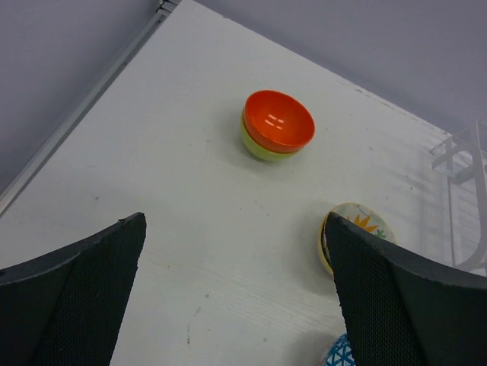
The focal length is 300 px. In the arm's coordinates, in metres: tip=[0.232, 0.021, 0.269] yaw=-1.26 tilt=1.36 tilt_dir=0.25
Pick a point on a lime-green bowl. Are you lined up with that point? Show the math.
Lime-green bowl: pixel (268, 155)
Going straight down, the gripper lands at: (179, 303)
Gap right in the picture ≈ 0.105 m
Gap up in the picture ≈ 0.205 m
Picture right, in the arm's axes = (cos(yaw), sin(yaw)) = (cos(-1.26), sin(-1.26)) = (0.306, -0.952)
Picture up, in the arm's axes = (-sin(yaw), cos(yaw)) = (0.952, 0.306)
Move = gap right × picture right + gap up × picture up = 0.105 × (0.306, -0.952) + 0.205 × (0.952, 0.306) = (0.227, -0.037) m
Target = tip + move = (0.232, 0.021) + (0.227, -0.037) = (0.459, -0.016) m
Length of the move = √(0.227² + (-0.037)²) = 0.230 m
Lined up (within 0.02 m)? 0.230 ≥ 0.02, so no
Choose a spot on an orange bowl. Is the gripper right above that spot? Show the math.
Orange bowl: pixel (279, 123)
Going straight down, the gripper lands at: (179, 303)
Gap right in the picture ≈ 0.125 m
Gap up in the picture ≈ 0.269 m
Picture right, in the arm's axes = (cos(yaw), sin(yaw)) = (cos(-1.26), sin(-1.26)) = (0.306, -0.952)
Picture up, in the arm's axes = (-sin(yaw), cos(yaw)) = (0.952, 0.306)
Move = gap right × picture right + gap up × picture up = 0.125 × (0.306, -0.952) + 0.269 × (0.952, 0.306) = (0.294, -0.037) m
Target = tip + move = (0.232, 0.021) + (0.294, -0.037) = (0.526, -0.016) m
Length of the move = √(0.294² + (-0.037)²) = 0.296 m
Lined up (within 0.02 m)? 0.296 ≥ 0.02, so no
